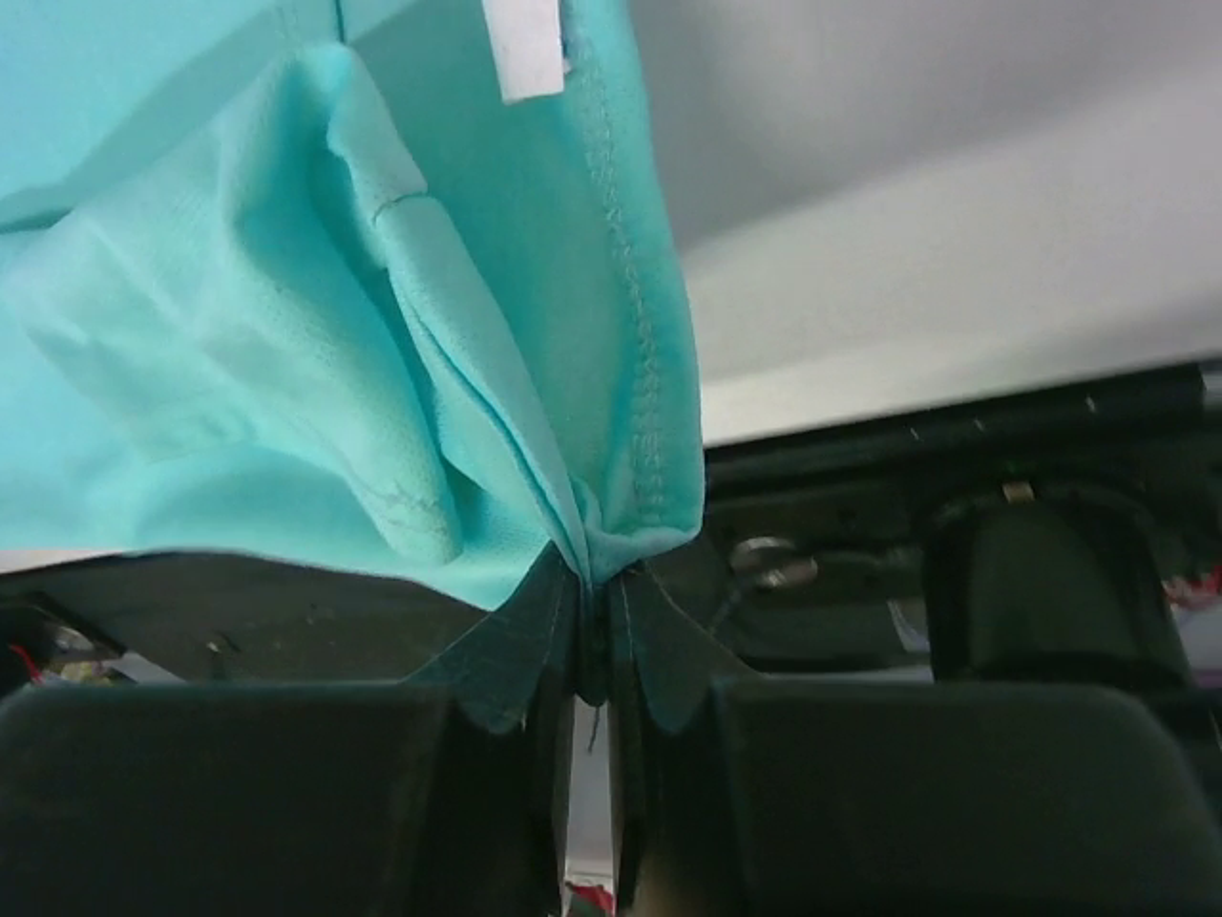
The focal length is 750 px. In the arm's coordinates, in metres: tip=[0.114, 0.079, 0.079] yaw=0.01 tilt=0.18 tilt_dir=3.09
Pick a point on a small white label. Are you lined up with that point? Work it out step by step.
Small white label: at (524, 27)
Going straight down, the gripper lands at: (649, 302)
Offset right in the picture: about -0.025 m
Offset up in the picture: about 0.072 m
Picture right, in the arm's axes = (cos(yaw), sin(yaw)) = (cos(0.01), sin(0.01)) = (1.000, 0.010)
Picture up, in the arm's axes = (-sin(yaw), cos(yaw)) = (-0.010, 1.000)
Move = offset right * picture right + offset up * picture up = -0.025 * (1.000, 0.010) + 0.072 * (-0.010, 1.000) = (-0.026, 0.072) m
New position = tip + move = (0.114, 0.079) + (-0.026, 0.072) = (0.088, 0.151) m
Length of the move = sqrt((-0.026)^2 + 0.072^2) = 0.077 m
Lined up (within 0.02 m)? 0.077 >= 0.02, so no
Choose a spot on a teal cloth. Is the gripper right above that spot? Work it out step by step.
Teal cloth: at (210, 285)
Going straight down, the gripper lands at: (649, 302)
Offset right in the picture: about -0.096 m
Offset up in the picture: about 0.022 m
Picture right, in the arm's axes = (cos(yaw), sin(yaw)) = (cos(0.01), sin(0.01)) = (1.000, 0.010)
Picture up, in the arm's axes = (-sin(yaw), cos(yaw)) = (-0.010, 1.000)
Move = offset right * picture right + offset up * picture up = -0.096 * (1.000, 0.010) + 0.022 * (-0.010, 1.000) = (-0.096, 0.021) m
New position = tip + move = (0.114, 0.079) + (-0.096, 0.021) = (0.018, 0.100) m
Length of the move = sqrt((-0.096)^2 + 0.021^2) = 0.098 m
Lined up (within 0.02 m)? 0.098 >= 0.02, so no
